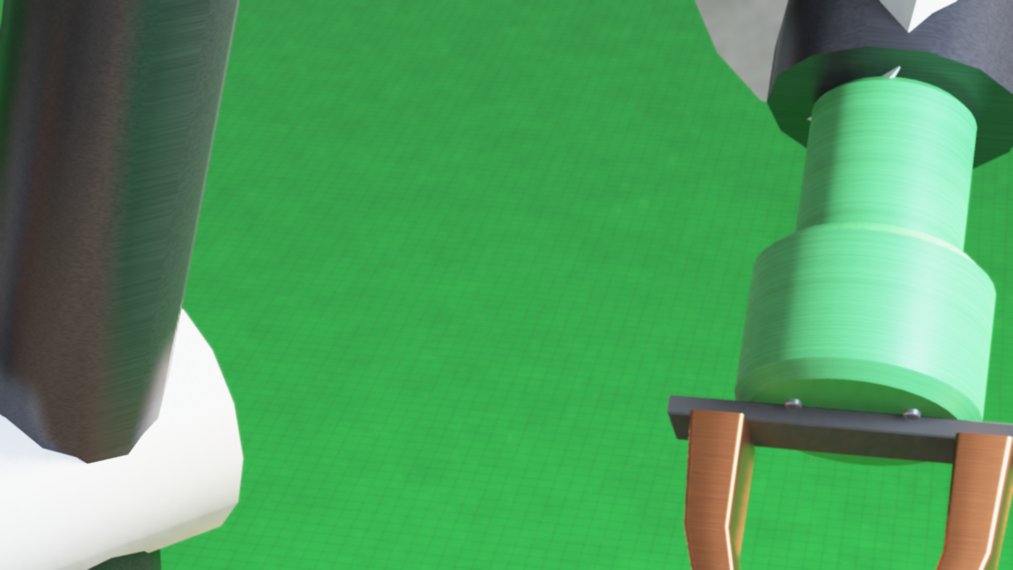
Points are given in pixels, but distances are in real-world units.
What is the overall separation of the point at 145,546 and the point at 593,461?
1.63 meters

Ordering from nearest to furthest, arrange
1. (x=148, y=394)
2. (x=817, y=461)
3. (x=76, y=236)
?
(x=76, y=236) < (x=148, y=394) < (x=817, y=461)

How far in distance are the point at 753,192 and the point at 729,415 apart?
2.53 meters

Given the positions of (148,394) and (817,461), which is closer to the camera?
(148,394)

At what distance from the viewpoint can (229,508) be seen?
1026mm

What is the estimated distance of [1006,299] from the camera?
2.97m

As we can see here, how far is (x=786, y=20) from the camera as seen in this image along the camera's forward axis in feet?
2.56

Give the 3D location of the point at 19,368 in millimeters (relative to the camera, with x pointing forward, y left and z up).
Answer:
(938, 180, -31)

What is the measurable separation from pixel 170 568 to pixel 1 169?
5.170 ft

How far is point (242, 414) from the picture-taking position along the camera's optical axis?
270.6 centimetres

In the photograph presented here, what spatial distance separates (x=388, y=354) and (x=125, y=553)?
1.83 meters

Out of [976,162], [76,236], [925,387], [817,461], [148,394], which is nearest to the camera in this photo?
[925,387]

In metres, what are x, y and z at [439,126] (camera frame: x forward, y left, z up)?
(3.437, 0.091, 0.215)

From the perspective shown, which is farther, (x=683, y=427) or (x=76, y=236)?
(x=76, y=236)

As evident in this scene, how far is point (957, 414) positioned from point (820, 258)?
0.194 feet

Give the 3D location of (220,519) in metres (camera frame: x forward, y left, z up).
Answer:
(1.033, 0.116, -0.095)

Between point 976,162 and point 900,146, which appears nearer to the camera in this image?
point 900,146

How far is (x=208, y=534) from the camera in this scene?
8.152ft

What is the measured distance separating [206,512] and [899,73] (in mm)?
381

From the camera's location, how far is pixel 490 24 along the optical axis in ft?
12.46

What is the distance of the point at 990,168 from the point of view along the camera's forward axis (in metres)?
3.33

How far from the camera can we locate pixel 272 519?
251.2 cm

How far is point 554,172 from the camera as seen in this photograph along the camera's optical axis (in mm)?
3299
